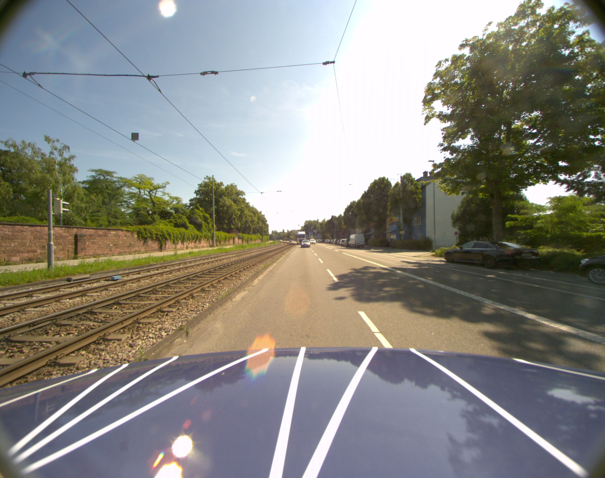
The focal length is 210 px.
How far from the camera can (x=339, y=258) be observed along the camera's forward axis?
57.2 feet

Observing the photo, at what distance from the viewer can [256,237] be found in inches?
2904

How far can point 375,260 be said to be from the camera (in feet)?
49.9

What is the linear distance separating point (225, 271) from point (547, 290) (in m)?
12.9

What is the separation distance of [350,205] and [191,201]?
54888 millimetres

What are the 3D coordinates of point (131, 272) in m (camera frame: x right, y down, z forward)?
(-8.53, 1.55, 10.49)

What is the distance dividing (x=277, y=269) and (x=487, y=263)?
11200 mm

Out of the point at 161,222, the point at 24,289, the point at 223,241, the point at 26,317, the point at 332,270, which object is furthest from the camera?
the point at 223,241

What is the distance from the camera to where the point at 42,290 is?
6.88 m

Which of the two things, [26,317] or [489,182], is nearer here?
[26,317]

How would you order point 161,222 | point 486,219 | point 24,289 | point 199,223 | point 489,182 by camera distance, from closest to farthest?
point 24,289 < point 489,182 < point 486,219 < point 161,222 < point 199,223

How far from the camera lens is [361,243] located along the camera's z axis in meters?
40.2

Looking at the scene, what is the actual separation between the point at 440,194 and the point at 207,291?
3414 centimetres

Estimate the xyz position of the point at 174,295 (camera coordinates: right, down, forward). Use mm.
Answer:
(-3992, 1666, 6593)

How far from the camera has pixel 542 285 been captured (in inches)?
299

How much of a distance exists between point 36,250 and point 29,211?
2042cm

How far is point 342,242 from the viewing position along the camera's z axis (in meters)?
55.3

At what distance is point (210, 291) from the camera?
6.91m

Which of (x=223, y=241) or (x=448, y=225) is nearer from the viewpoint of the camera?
(x=448, y=225)

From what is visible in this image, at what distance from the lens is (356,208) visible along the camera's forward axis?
177 ft

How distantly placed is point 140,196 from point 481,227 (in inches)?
2002

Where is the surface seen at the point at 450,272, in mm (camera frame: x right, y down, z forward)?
(7045, 1470, 10224)

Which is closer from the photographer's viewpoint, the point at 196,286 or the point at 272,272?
the point at 196,286
